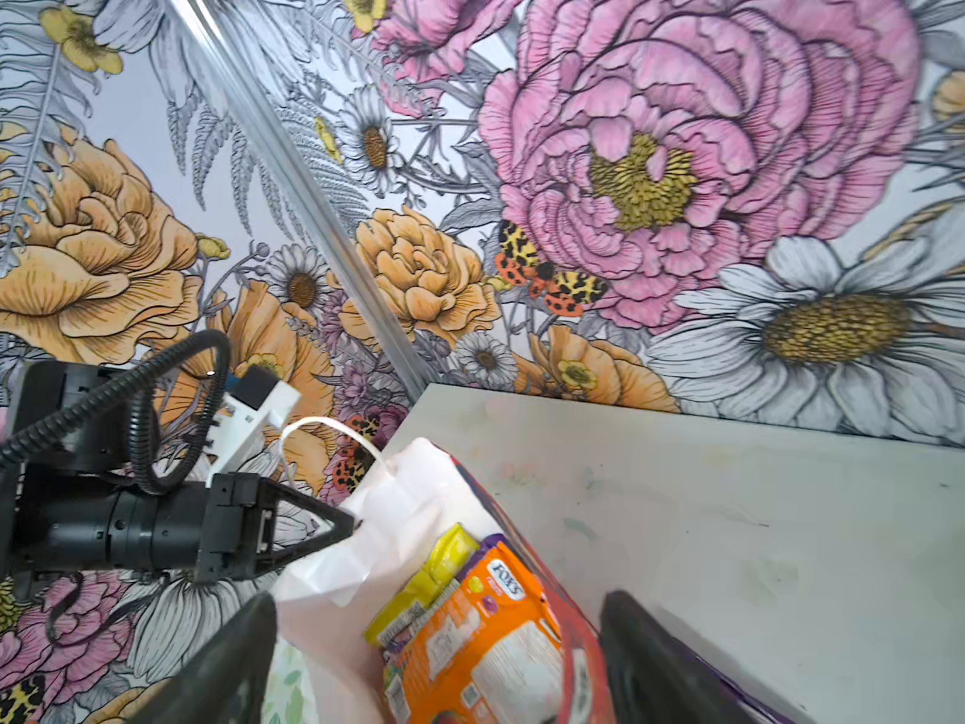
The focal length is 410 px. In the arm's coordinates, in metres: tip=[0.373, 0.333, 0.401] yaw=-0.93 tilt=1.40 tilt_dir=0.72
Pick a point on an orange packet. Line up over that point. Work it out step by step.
Orange packet: at (485, 646)
Where the gripper would land: below the image
Gap right in the image ≈ -0.068 m
Gap up in the image ≈ 0.084 m
Image right, in the arm's axes = (cos(yaw), sin(yaw)) = (cos(-0.93), sin(-0.93)) = (0.598, -0.802)
Image up, in the arm's axes = (-sin(yaw), cos(yaw)) = (0.802, 0.598)
Move = gap right × image right + gap up × image up = -0.068 × (0.598, -0.802) + 0.084 × (0.802, 0.598) = (0.027, 0.105) m
Target = tip + move = (0.373, 0.333) + (0.027, 0.105) = (0.400, 0.438) m
Distance to move = √(0.027² + 0.105²) = 0.108 m
Lined up to begin with (within 0.02 m)? 0.108 ≥ 0.02, so no
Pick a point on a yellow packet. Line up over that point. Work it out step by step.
Yellow packet: at (435, 571)
Where the gripper would land: below the image
Gap right in the image ≈ -0.117 m
Gap up in the image ≈ 0.161 m
Image right, in the arm's axes = (cos(yaw), sin(yaw)) = (cos(-0.93), sin(-0.93)) = (0.598, -0.802)
Image up, in the arm's axes = (-sin(yaw), cos(yaw)) = (0.802, 0.598)
Move = gap right × image right + gap up × image up = -0.117 × (0.598, -0.802) + 0.161 × (0.802, 0.598) = (0.059, 0.190) m
Target = tip + move = (0.373, 0.333) + (0.059, 0.190) = (0.432, 0.523) m
Distance to move = √(0.059² + 0.190²) = 0.199 m
Lined up to begin with (within 0.02 m)? 0.199 ≥ 0.02, so no
